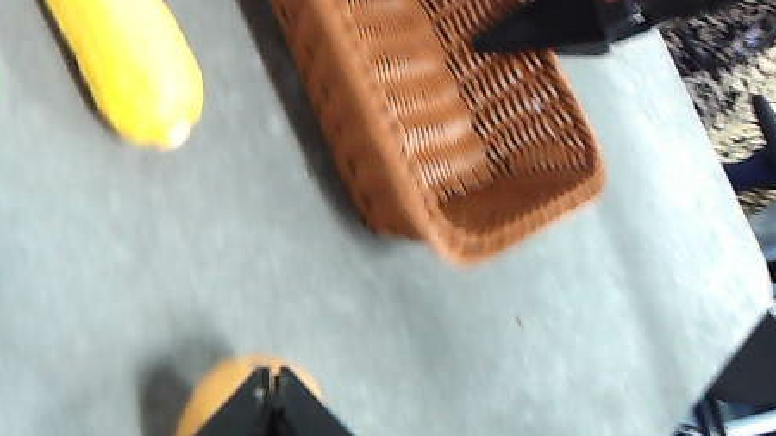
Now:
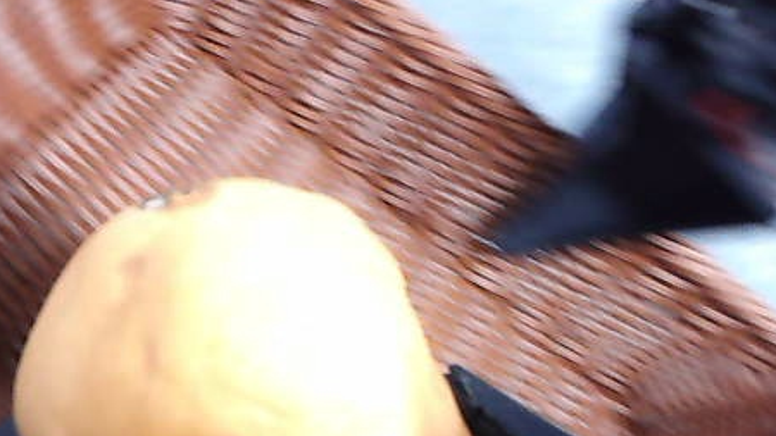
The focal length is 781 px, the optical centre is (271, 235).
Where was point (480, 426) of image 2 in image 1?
moved
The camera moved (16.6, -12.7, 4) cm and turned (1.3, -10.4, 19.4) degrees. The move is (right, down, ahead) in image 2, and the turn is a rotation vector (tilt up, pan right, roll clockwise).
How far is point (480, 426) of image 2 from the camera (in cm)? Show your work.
Match in image 1: it moved, so can't triangulate
Estimated depth ≈ 12.9 cm
